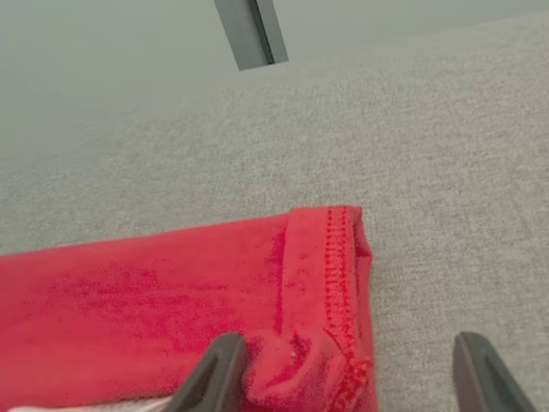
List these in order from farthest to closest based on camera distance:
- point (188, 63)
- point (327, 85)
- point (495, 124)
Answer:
point (188, 63), point (327, 85), point (495, 124)

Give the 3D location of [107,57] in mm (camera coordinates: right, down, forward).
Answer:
(-211, -185, 728)

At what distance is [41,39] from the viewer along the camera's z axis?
2.371 ft

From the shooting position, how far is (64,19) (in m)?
0.705

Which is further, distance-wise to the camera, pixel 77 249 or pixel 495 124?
pixel 495 124

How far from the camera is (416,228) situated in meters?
0.171

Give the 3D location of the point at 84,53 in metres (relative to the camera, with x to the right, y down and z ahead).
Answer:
(-0.240, -0.189, 0.728)

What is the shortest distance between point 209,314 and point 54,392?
0.141 ft

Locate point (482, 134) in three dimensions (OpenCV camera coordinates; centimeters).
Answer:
(8.4, -2.9, 20.7)

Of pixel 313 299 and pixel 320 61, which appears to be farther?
pixel 320 61

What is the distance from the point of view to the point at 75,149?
1.013ft

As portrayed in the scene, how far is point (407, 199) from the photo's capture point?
7.28 inches

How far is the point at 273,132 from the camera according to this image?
0.256 metres

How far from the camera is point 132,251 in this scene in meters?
0.160

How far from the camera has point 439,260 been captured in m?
0.156

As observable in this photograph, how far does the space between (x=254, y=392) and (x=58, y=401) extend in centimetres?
6.1

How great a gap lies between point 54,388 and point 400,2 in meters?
0.611

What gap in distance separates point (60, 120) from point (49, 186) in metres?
0.106

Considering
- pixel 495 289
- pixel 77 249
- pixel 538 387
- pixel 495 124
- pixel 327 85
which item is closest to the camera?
pixel 538 387

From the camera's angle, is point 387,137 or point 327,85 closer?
point 387,137

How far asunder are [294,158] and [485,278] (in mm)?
107

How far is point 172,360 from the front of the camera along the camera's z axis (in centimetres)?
12.9

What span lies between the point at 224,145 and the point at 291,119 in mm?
36
